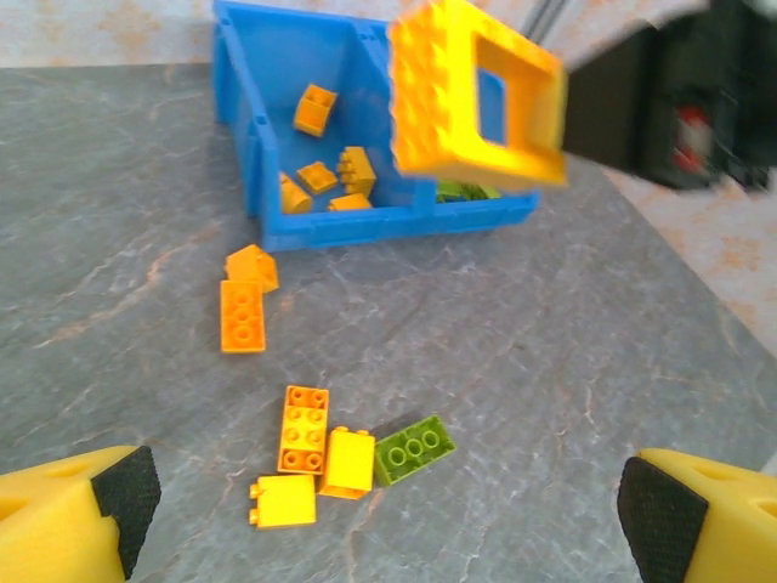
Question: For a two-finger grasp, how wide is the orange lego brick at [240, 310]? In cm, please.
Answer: 3.2 centimetres

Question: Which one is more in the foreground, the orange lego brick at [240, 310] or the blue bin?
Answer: the orange lego brick

